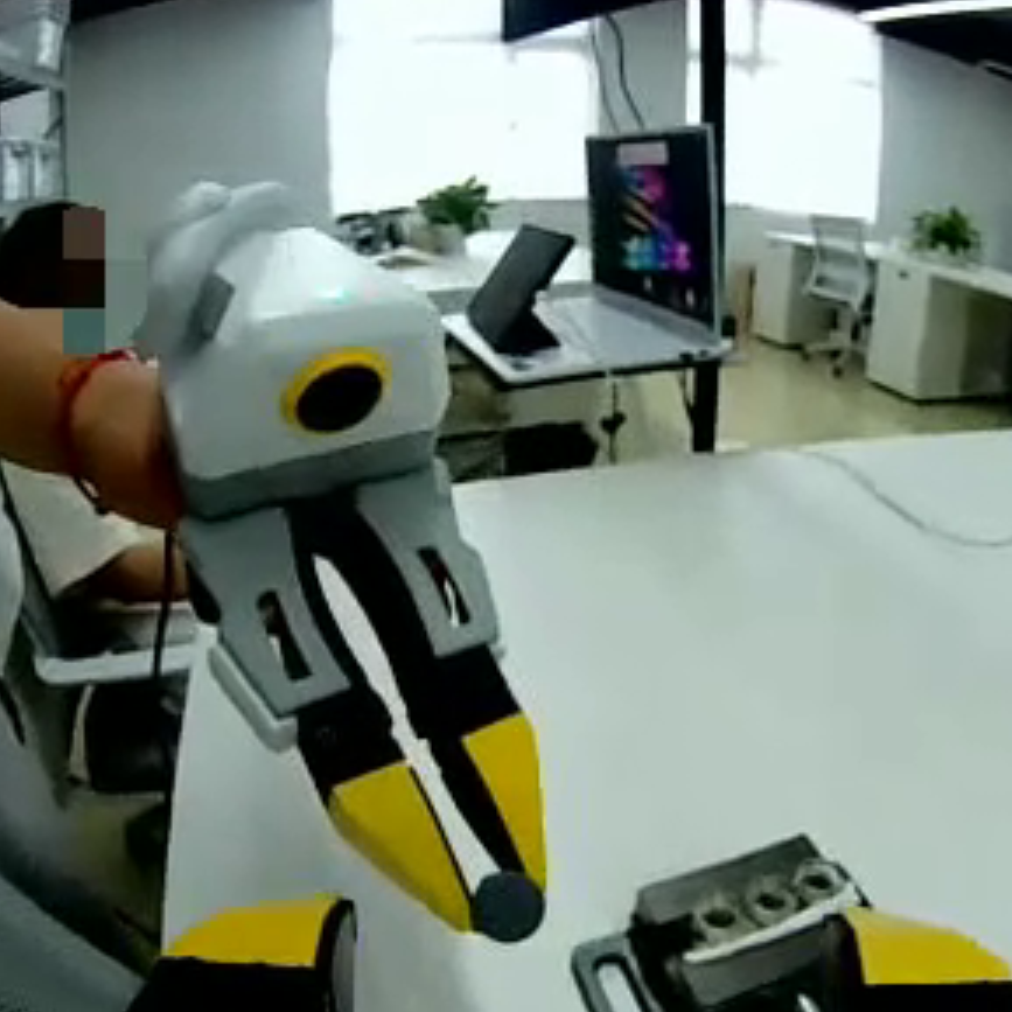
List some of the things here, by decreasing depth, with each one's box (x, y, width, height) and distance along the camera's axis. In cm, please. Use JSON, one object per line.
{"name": "white cabinet", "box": [753, 238, 77, 109], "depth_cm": 408.2}
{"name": "gray mesh chair", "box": [805, 214, 70, 161], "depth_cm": 367.9}
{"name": "green potted plant", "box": [910, 207, 70, 52], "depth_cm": 329.7}
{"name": "green potted plant", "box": [417, 179, 73, 77], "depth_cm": 279.8}
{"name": "white storage bin", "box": [0, 140, 35, 63], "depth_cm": 167.6}
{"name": "black monitor", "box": [466, 224, 108, 133], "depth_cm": 81.6}
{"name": "black monitor", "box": [588, 126, 133, 207], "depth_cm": 80.3}

